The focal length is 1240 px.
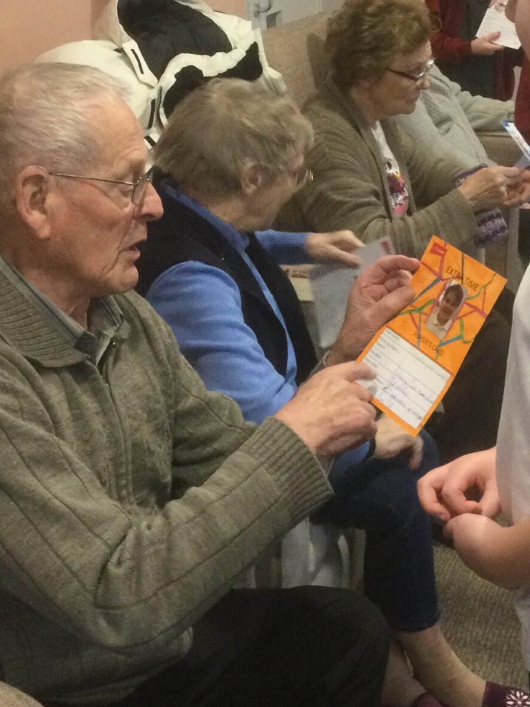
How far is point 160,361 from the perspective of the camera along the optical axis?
5.04ft

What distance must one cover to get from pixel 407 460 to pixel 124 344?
667 millimetres

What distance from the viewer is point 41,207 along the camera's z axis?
134 centimetres

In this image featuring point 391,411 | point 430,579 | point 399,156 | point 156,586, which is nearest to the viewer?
point 156,586

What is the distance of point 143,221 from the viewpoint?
1440 mm

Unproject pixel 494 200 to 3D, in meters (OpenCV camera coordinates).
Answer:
(0.49, -0.32, 2.59)

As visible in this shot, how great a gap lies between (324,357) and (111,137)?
0.87 meters

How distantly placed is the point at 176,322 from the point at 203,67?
43.1 inches

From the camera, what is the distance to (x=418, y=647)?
2009 millimetres

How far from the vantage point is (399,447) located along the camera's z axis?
187 cm

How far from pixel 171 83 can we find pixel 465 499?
1645mm

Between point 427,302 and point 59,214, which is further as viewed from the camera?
point 427,302

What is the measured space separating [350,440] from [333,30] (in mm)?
1437

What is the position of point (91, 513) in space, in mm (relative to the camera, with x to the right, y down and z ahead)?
(-173, 160, 1258)

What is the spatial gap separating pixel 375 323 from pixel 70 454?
0.63 m

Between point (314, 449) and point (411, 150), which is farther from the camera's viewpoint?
point (411, 150)

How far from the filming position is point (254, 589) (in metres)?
1.69

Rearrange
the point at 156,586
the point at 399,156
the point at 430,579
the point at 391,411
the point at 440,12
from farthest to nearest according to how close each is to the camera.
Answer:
the point at 440,12 > the point at 399,156 > the point at 430,579 > the point at 391,411 > the point at 156,586

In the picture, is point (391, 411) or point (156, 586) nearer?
point (156, 586)

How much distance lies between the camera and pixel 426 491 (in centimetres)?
125

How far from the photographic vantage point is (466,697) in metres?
2.04

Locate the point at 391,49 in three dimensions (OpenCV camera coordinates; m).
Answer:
(0.27, -0.64, 2.58)

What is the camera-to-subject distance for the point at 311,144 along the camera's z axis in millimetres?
2082
